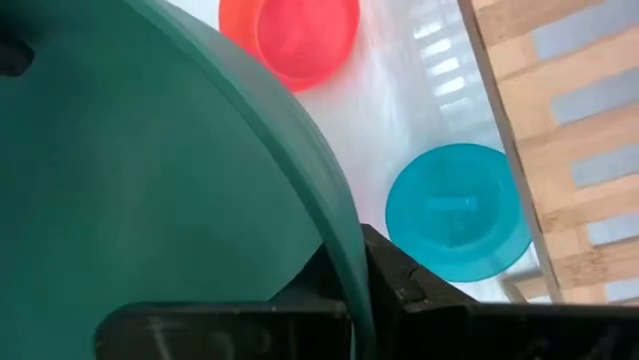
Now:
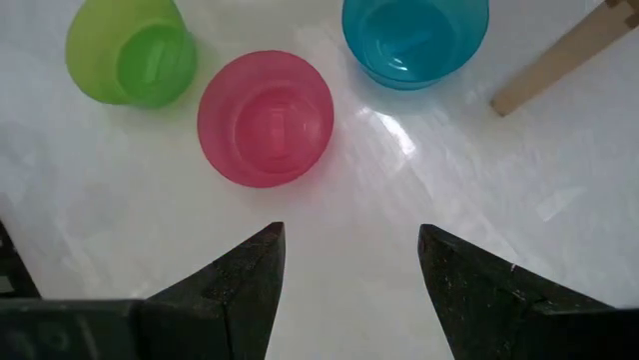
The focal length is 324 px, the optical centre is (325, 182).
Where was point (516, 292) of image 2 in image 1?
on the gripper
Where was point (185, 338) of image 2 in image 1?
on the gripper
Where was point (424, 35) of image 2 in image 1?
[474, 197]
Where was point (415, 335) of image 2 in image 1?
out of view
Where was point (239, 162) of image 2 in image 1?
hidden
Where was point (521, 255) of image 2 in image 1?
out of view
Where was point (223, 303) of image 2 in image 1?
on the gripper
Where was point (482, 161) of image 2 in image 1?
hidden
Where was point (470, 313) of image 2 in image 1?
on the gripper
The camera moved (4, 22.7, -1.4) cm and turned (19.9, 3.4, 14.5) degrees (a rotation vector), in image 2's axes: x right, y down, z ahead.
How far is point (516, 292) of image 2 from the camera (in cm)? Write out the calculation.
Same point in image 1: it moves with the camera, so can't triangulate
Depth ≈ 6.1 cm
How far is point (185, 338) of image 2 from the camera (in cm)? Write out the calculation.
Same point in image 1: it moves with the camera, so can't triangulate
Depth ≈ 4.5 cm
